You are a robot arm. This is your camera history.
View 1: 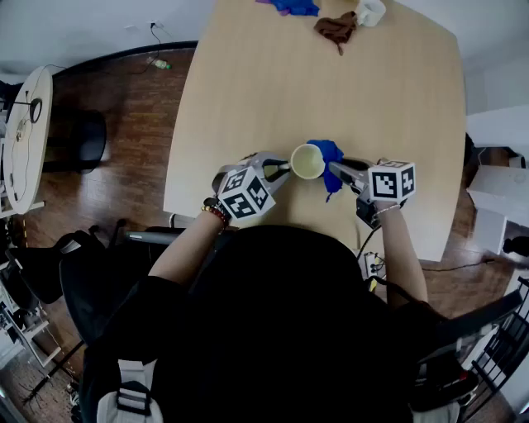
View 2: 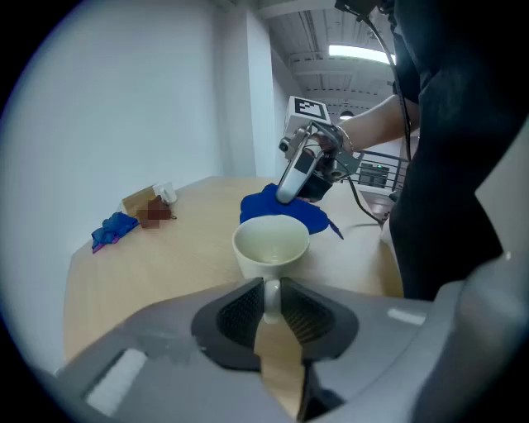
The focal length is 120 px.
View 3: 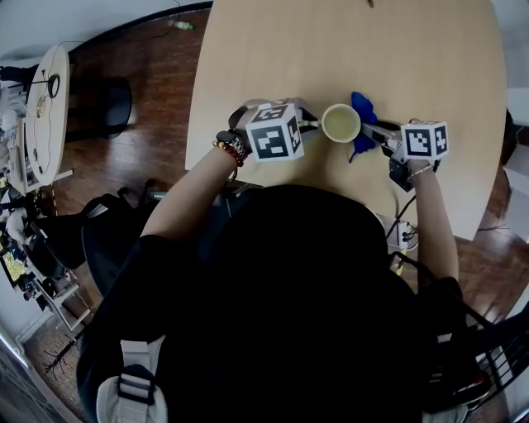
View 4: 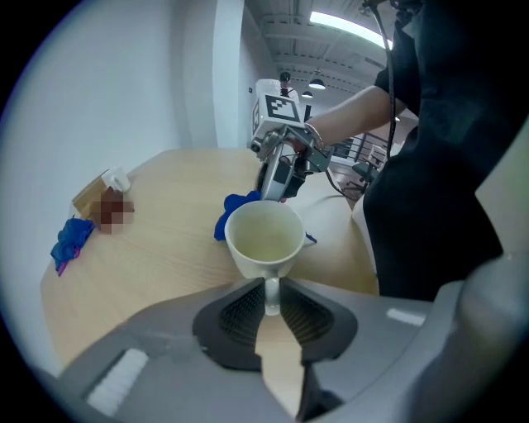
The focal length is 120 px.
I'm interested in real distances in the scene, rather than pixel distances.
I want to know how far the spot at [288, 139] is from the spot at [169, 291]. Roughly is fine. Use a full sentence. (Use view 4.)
Taking depth into account, the spot at [288, 139] and the spot at [169, 291] are 292 mm apart.

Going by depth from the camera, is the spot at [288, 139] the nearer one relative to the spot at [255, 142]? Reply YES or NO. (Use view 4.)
YES

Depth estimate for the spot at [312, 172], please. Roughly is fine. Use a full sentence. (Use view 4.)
By my estimate, the spot at [312, 172] is 206 mm from the camera.

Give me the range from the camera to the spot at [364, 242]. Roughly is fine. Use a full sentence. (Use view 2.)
The photo places the spot at [364, 242] at a depth of 222 mm.

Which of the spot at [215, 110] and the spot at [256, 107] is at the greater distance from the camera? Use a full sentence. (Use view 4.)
Of the spot at [215, 110] and the spot at [256, 107], the one farther from the camera is the spot at [215, 110].

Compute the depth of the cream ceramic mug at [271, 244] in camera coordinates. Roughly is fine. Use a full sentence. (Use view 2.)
Seen from the camera, the cream ceramic mug at [271, 244] lies at a depth of 148 mm.

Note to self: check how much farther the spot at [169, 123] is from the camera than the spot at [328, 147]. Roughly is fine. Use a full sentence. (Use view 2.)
With the spot at [328, 147] set to zero depth, the spot at [169, 123] sits at 361 mm.

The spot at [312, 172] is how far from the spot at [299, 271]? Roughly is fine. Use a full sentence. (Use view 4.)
The actual distance between the spot at [299, 271] and the spot at [312, 172] is close to 167 mm.

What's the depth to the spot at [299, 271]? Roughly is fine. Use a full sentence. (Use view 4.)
Seen from the camera, the spot at [299, 271] lies at a depth of 185 mm.

